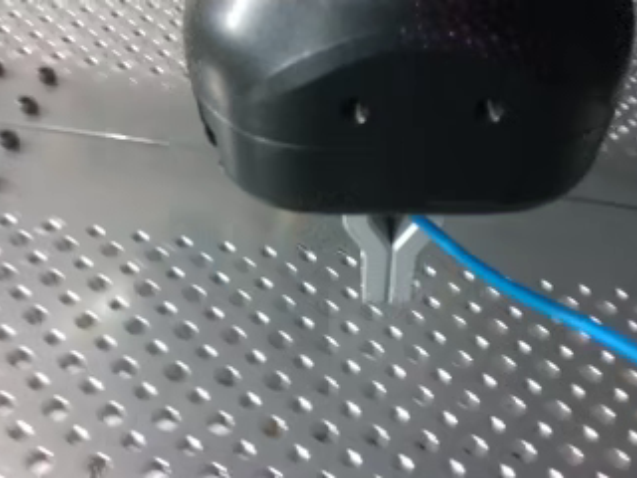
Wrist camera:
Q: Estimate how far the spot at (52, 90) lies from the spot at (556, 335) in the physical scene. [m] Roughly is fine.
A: Approx. 0.31 m
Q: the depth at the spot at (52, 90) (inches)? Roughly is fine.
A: Approx. 14 in
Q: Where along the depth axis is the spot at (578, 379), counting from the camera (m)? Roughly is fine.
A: Approx. 0.26 m
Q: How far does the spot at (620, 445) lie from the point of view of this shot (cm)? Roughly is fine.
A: Approx. 24 cm
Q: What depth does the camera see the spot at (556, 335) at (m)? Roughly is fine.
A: Approx. 0.28 m
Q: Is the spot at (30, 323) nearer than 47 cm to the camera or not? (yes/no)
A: Yes
